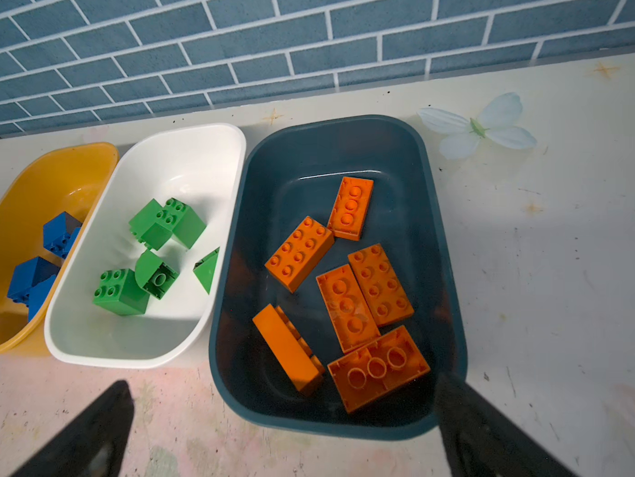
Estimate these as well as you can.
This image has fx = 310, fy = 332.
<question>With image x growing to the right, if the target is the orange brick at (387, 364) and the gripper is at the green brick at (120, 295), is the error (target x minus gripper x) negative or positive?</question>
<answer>Positive</answer>
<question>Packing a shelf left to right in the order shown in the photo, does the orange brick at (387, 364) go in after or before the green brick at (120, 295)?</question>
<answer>After</answer>
